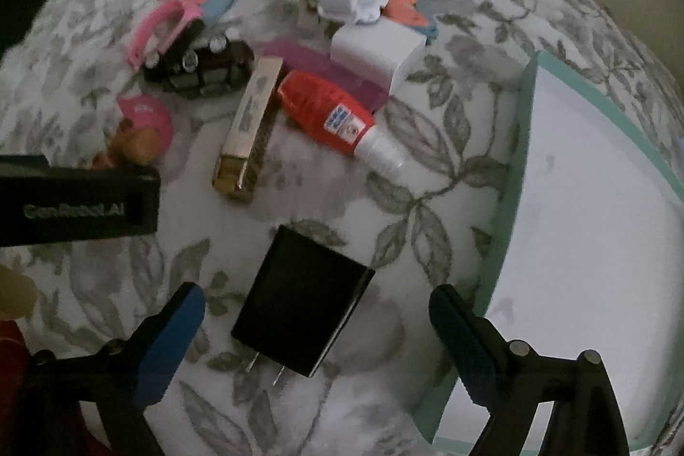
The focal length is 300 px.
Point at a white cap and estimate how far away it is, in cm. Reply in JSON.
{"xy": [377, 147], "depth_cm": 13.7}
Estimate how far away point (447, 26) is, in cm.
18.0
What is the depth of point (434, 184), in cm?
14.8
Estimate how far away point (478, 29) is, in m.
0.179
